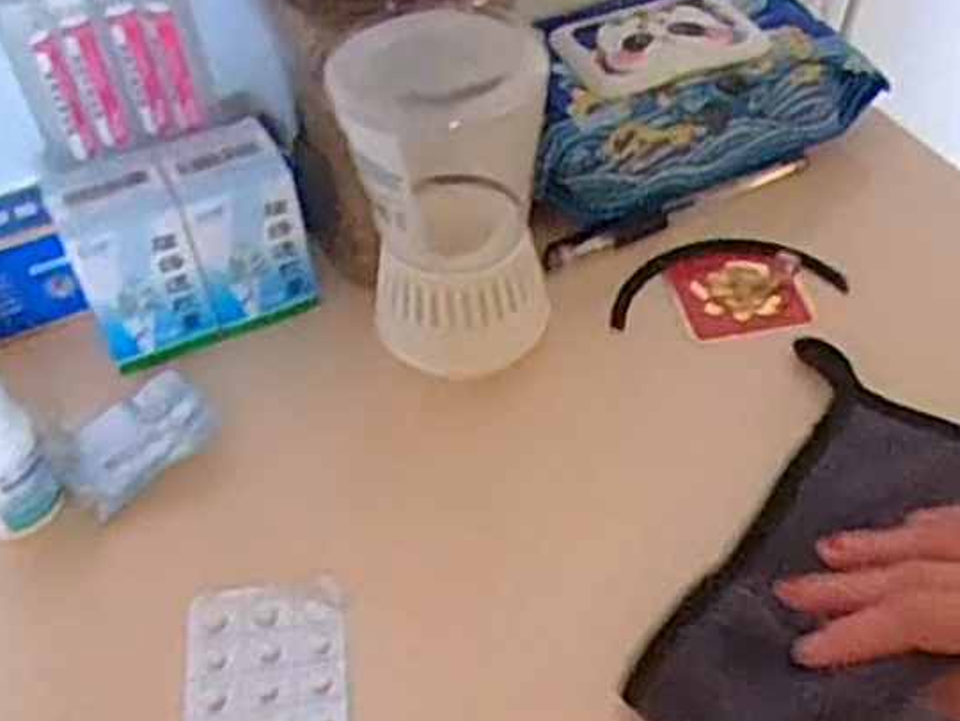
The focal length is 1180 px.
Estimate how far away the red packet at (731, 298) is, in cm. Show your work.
Opposite edges: (676, 304), (802, 284)
Actual size ≈ 5.8 cm
Size in the image = √((802 − 676)² + (304 − 284)²) = 128 px
Distance = focal length × actual size ÷ size in the image = 1180 × 5.8 ÷ 128 = 53.5 cm
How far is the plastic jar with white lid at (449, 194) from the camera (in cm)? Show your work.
Opposite edges: (442, 7), (440, 379)
Actual size ≈ 14.6 cm
Size in the image = √((442 − 440)² + (379 − 7)²) = 372 px
Distance = focal length × actual size ÷ size in the image = 1180 × 14.6 ÷ 372 = 46.3 cm
